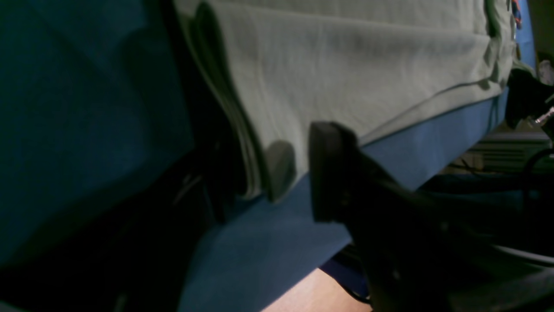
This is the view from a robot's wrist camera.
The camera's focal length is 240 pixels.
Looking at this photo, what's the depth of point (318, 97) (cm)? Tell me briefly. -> In this image, the depth of point (318, 97) is roughly 13.8 cm.
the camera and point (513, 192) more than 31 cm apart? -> yep
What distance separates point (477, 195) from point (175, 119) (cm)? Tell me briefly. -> The Euclidean distance from point (477, 195) to point (175, 119) measures 91.1 cm.
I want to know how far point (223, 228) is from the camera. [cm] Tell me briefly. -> The camera sees point (223, 228) at a depth of 11.2 cm.
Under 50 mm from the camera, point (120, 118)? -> nope
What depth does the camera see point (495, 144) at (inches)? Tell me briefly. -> Measured from the camera, point (495, 144) is 26.5 in away.
